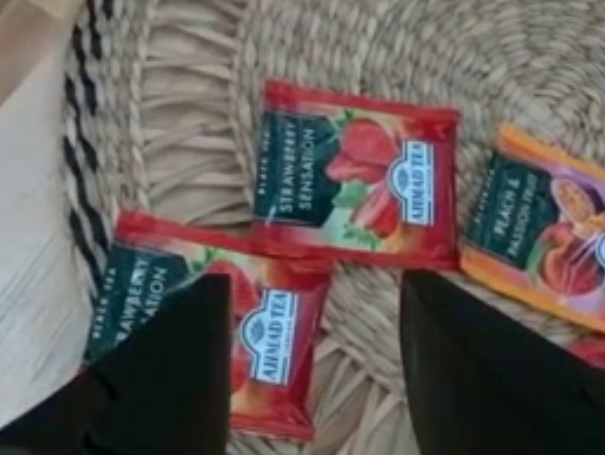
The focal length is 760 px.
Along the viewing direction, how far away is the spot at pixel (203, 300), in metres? 0.095 metres
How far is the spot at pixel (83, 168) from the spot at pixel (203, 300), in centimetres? 18.5 centimetres
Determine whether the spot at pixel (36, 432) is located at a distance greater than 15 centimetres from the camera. No
